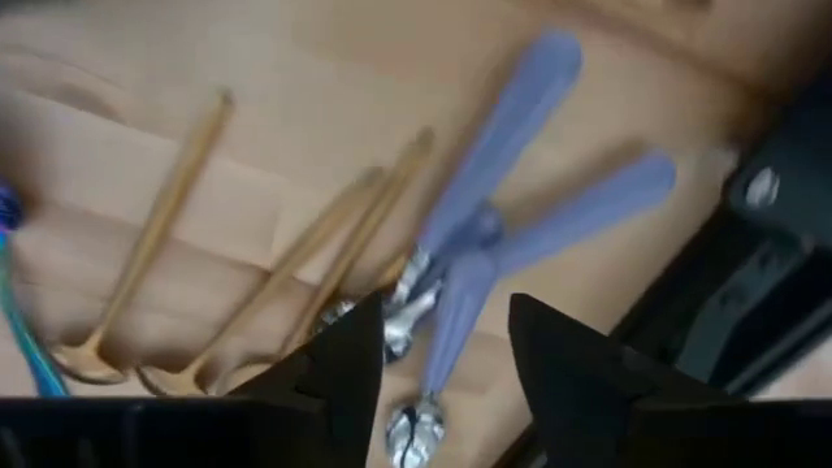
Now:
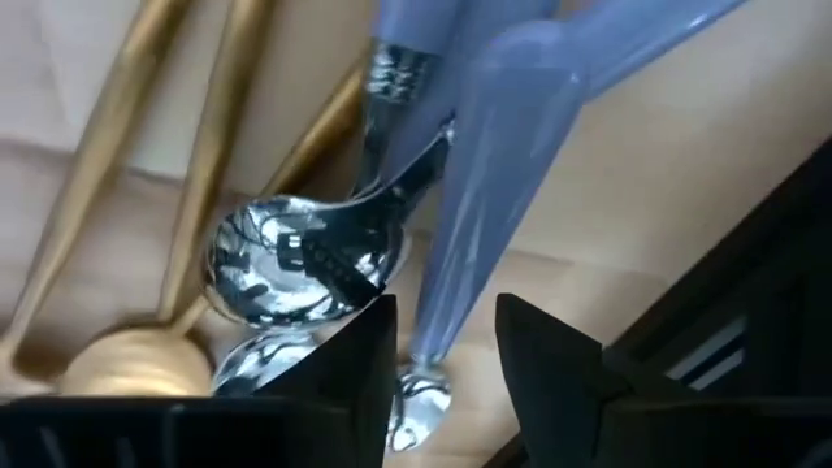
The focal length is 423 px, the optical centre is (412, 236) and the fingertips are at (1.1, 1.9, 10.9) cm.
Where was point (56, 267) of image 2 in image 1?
[235, 324]
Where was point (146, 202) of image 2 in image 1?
[294, 294]
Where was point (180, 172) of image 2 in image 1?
[316, 281]
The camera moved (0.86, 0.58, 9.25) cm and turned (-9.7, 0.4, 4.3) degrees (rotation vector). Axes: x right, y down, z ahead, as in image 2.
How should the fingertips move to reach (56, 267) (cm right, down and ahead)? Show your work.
Same point in image 1: (235, 324)
Lens distortion: small
Without the rotation = (235, 324) rotated by (9.7, -0.4, -4.3) degrees = (240, 264)
Parallax in x = 240 - 56 = 184 px
Pixels from centre = 240 - 412 = -172 px
Depth = (focal length * move right - pixels from centre * move ahead) / parallax = (423 * 0.86 - (-172) * 9.25) / 184 = (363.78 - (-1591)) / 184 = 1954.78 / 184 = 10.6 cm
Right of the camera = (x - centre x) * depth / focal length = (56 - 412) * 10.6 / 423 = -8.9 cm
Down from the camera = (y - centre y) * depth / focal length = (267 - 236) * 10.6 / 423 = 0.8 cm
From the fingertips = (right, down, depth) - fingertips = (-8.9, 0.8, 10.6) - (1.1, 1.9, 10.9) = (-10.0, -1.1, -0.3) cm
Between the fingers? no
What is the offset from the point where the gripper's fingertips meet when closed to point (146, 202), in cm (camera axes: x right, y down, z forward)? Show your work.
Same point in image 1: (294, 294)
Lens distortion: small
Without the rotation = (294, 294) rotated by (9.7, -0.4, -4.3) degrees = (294, 231)
Parallax in x = 294 - 146 = 148 px
Pixels from centre = 294 - 412 = -118 px
Depth = (focal length * move right - pixels from centre * move ahead) / parallax = (423 * 0.86 - (-118) * 9.25) / 148 = (363.78 - (-1091.5)) / 148 = 1455.28 / 148 = 9.8 cm
Right of the camera = (x - centre x) * depth / focal length = (146 - 412) * 9.8 / 423 = -6.2 cm
Down from the camera = (y - centre y) * depth / focal length = (202 - 236) * 9.8 / 423 = -0.8 cm
From the fingertips = (right, down, depth) - fingertips = (-6.2, -0.8, 9.8) - (1.1, 1.9, 10.9) = (-7.3, -2.7, -1.1) cm
Between the fingers? no
